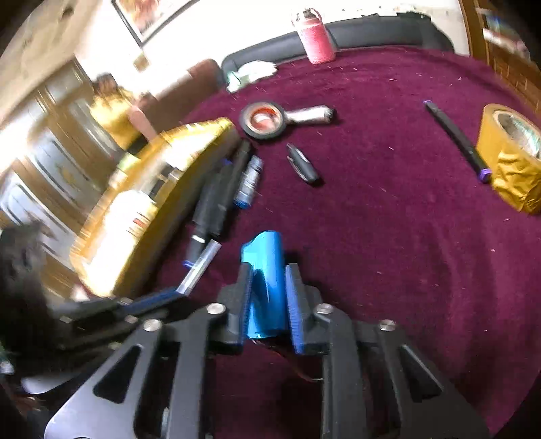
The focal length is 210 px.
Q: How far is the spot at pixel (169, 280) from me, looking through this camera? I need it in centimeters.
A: I'd say 18.4 centimeters.
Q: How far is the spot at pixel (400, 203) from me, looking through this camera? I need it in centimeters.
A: About 13.9 centimeters from the camera.
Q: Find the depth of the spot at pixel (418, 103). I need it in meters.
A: Approximately 0.201 meters.
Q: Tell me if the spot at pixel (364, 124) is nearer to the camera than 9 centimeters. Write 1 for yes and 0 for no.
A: 0
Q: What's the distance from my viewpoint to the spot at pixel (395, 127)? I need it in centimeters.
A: Roughly 19.1 centimeters from the viewpoint.
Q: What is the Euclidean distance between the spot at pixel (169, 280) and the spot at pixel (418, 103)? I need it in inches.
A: Approximately 15.1 inches.
